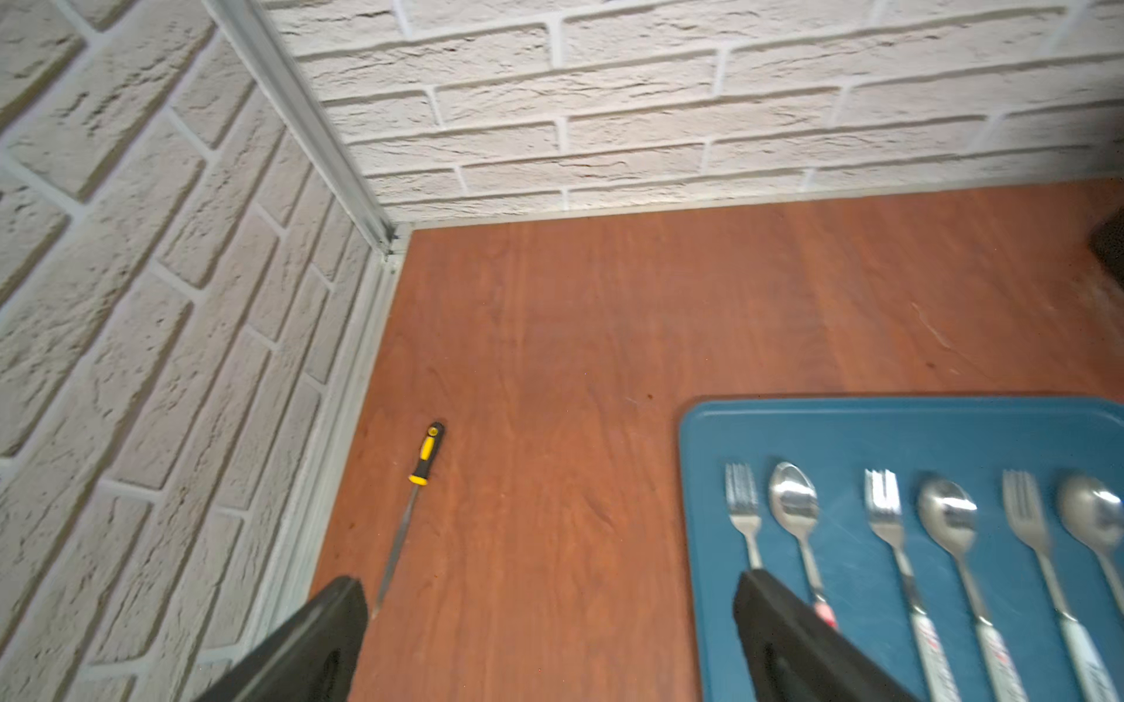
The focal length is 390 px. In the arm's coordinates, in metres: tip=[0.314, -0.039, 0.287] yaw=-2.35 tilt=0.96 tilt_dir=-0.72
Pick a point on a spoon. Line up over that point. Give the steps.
Spoon: pixel (794, 503)
Where the gripper would land: (586, 581)
Gap right in the image ≈ 0.183 m
Gap up in the image ≈ 0.055 m
Image right, in the arm's axes = (cos(yaw), sin(yaw)) = (cos(-2.35), sin(-2.35)) = (-0.703, -0.711)
Image up, in the arm's axes = (-sin(yaw), cos(yaw)) = (0.711, -0.703)
Move = gap right · image right + gap up · image up = 0.183 · (-0.703, -0.711) + 0.055 · (0.711, -0.703) = (-0.090, -0.169) m
Goal = tip + move = (0.314, -0.039) + (-0.090, -0.169) = (0.224, -0.208) m
Distance to move = √((-0.090)² + (-0.169)²) = 0.191 m
Lined up before moving (within 0.02 m)? 0.191 ≥ 0.02, so no
